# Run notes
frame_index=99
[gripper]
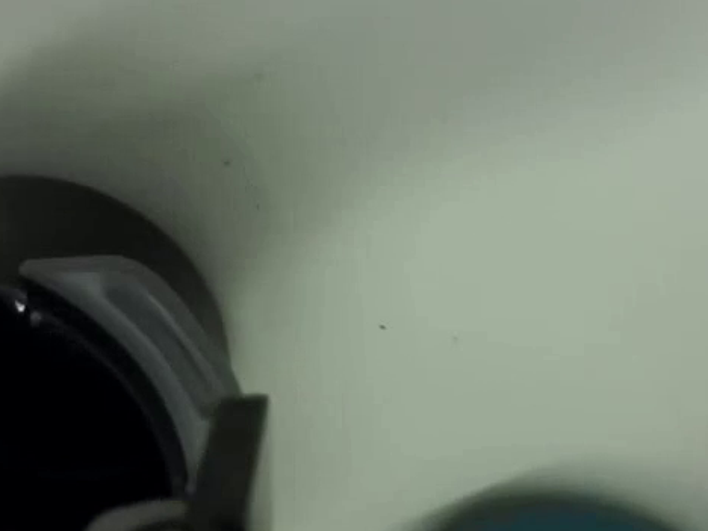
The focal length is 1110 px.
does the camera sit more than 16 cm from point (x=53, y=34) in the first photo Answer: Yep
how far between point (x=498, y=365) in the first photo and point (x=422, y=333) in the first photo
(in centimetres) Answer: 2.4 cm
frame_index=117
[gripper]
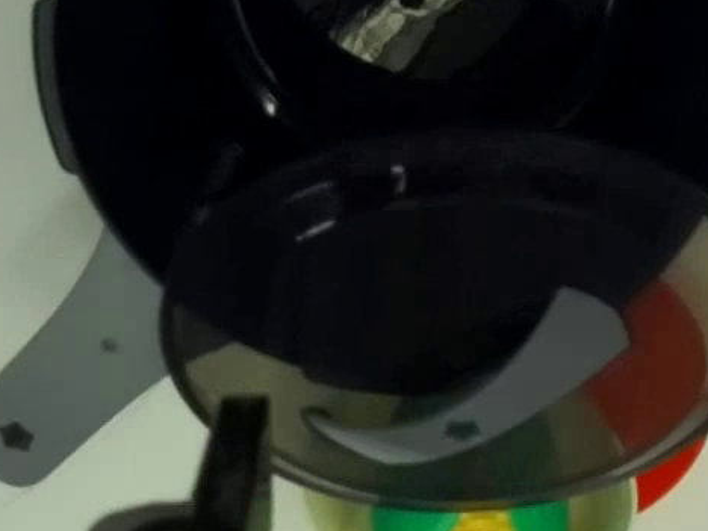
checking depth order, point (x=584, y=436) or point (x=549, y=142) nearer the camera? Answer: Point (x=549, y=142)
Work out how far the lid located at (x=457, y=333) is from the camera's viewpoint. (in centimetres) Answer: 19.2 cm
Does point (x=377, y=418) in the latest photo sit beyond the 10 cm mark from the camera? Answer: Yep
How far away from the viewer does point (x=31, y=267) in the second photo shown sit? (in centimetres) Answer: 30.3 cm
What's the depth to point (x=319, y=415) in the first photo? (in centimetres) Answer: 33.7 cm
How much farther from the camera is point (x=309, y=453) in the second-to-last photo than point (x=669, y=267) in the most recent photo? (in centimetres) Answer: 16.1 cm
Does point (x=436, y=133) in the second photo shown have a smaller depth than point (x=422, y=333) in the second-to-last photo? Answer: Yep
